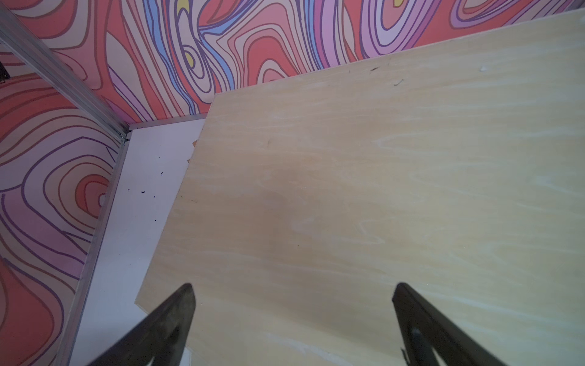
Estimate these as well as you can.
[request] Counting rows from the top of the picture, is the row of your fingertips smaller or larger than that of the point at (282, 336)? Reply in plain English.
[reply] The row number is smaller for the fingertips.
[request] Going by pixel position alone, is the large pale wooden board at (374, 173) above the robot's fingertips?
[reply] Yes.
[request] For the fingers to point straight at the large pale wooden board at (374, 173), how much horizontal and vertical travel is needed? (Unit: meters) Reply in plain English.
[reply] Shift it 0.074 meters to the right and 0.009 meters up.
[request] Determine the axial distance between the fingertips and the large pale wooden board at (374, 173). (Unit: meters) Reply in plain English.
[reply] Looks like 0.107 meters.
